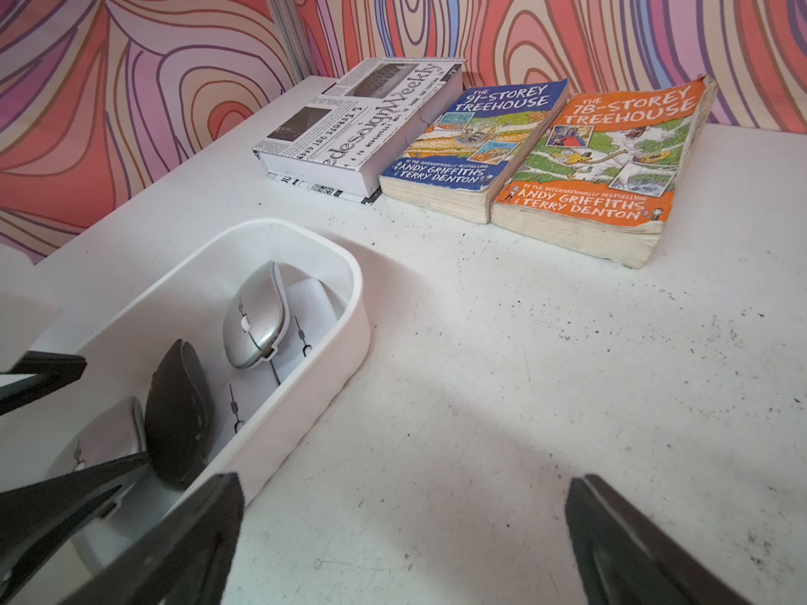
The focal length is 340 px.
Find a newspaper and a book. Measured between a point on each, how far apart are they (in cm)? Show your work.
Newspaper: pixel (338, 131), depth ≈ 41.6 cm
Book: pixel (586, 196), depth ≈ 28.2 cm
Difference across the image ≈ 26.1 cm
Depth difference = 41.6 - 28.2 = 13.4 cm
Total distance = √(difference across the image² + depth difference²) = √(26.1² + 13.4²) = 29.3 cm
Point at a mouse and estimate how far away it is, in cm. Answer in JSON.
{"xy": [257, 316], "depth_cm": 24.3}
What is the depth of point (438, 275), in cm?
30.5
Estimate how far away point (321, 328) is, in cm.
26.2
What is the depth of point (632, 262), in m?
0.26
